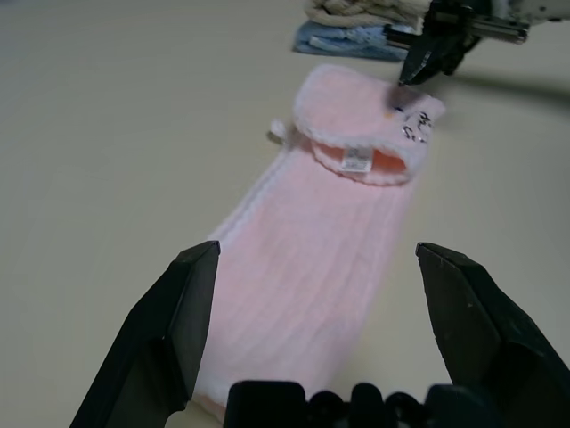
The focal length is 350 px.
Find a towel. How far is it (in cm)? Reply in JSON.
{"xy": [361, 42], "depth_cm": 49.8}
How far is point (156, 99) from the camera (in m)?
0.441
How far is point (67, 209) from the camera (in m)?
0.303
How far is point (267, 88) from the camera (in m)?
0.455
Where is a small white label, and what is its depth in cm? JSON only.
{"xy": [357, 160], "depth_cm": 30.4}
